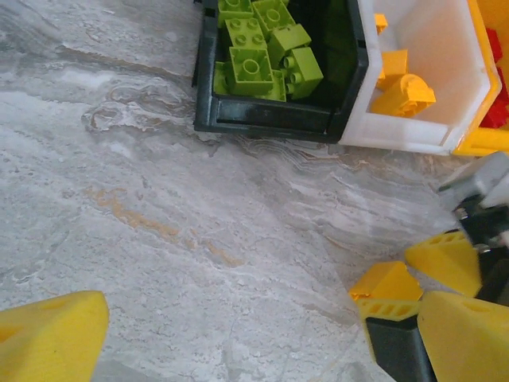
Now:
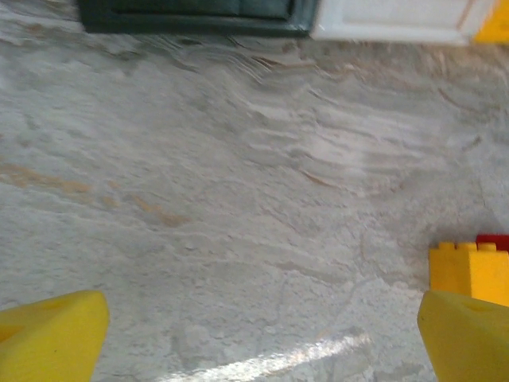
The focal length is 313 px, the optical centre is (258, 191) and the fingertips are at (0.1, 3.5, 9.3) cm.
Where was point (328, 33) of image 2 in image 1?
[351, 142]
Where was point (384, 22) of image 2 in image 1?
[389, 138]
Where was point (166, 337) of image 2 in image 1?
[218, 350]
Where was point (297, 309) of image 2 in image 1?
[315, 341]
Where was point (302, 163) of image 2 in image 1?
[325, 230]
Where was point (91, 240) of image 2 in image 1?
[174, 270]
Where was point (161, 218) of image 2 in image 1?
[224, 260]
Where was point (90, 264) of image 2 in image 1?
[172, 288]
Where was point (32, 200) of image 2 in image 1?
[139, 237]
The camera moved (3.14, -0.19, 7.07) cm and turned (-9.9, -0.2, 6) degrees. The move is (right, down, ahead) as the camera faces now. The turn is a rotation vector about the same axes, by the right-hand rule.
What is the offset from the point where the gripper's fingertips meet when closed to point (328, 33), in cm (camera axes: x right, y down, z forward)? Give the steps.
Match in image 1: (351, 142)
Lens distortion: small
Without the rotation = (351, 142) rotated by (9.9, 0.2, -6) degrees = (348, 74)
Parallax in y = 74 - 33 = 41 px
Pixels from centre = 74 - 191 = -117 px
Depth = (focal length × move down - pixels from centre × move ahead) / parallax = (313 × (-0.19) - (-117) × 7.07) / 41 = (-59.47 - (-827.19)) / 41 = 767.72 / 41 = 18.7 cm
Right of the camera = (x - centre x) × depth / focal length = (328 - 258) × 18.7 / 313 = 4.2 cm
Down from the camera = (y - centre y) × depth / focal length = (33 - 191) × 18.7 / 313 = -9.4 cm
Offset = (right, down, depth) - fingertips = (4.2, -9.4, 18.7) - (0.1, 3.5, 9.3) = (4.1, -12.9, 9.4) cm
Would the fingertips close on that exact spot? no
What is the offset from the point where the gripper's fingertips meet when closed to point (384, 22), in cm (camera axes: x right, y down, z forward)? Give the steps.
Match in image 1: (389, 138)
Lens distortion: small
Without the rotation = (389, 138) rotated by (9.9, 0.2, -6) degrees = (387, 66)
Parallax in y = 66 - 22 = 44 px
Pixels from centre = 66 - 191 = -125 px
Depth = (focal length × move down - pixels from centre × move ahead) / parallax = (313 × (-0.19) - (-125) × 7.07) / 44 = (-59.47 - (-883.75)) / 44 = 824.28 / 44 = 18.7 cm
Right of the camera = (x - centre x) × depth / focal length = (384 - 258) × 18.7 / 313 = 7.5 cm
Down from the camera = (y - centre y) × depth / focal length = (22 - 191) × 18.7 / 313 = -10.1 cm
Offset = (right, down, depth) - fingertips = (7.5, -10.1, 18.7) - (0.1, 3.5, 9.3) = (7.4, -13.6, 9.4) cm
Would the fingertips close on that exact spot? no
